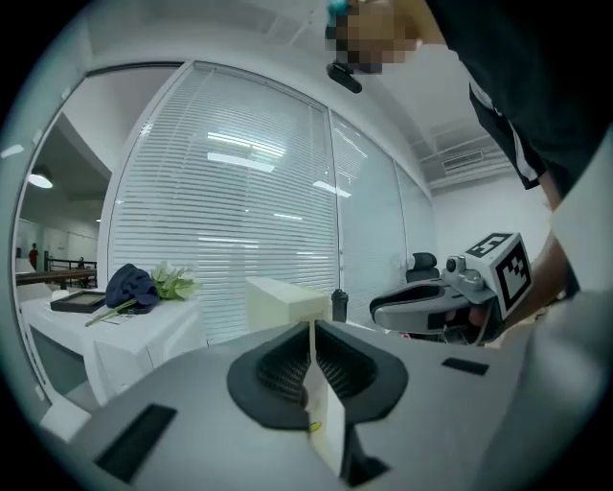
Of the spot at pixel (x=328, y=174) and the spot at pixel (x=295, y=268), the one in front from the camera's view is the spot at pixel (x=295, y=268).
The real-world distance between the spot at pixel (x=422, y=206) and the spot at pixel (x=295, y=268) is approximately 255.1 centimetres.
The range from the camera to the spot at pixel (x=422, y=206) is 204.4 centimetres.
Comparing how far the spot at pixel (x=290, y=151) and the spot at pixel (x=391, y=276) are from the camera, the nearer is the spot at pixel (x=290, y=151).
The spot at pixel (x=232, y=272) and the spot at pixel (x=280, y=175) differ in depth, and the closer of them is the spot at pixel (x=232, y=272).
In the real scene, the spot at pixel (x=232, y=272) and the spot at pixel (x=391, y=276) are separated by 125.8 centimetres, point to point.
A string stretched from the spot at pixel (x=328, y=174) to the spot at pixel (x=280, y=175) would measure 33.9 centimetres.
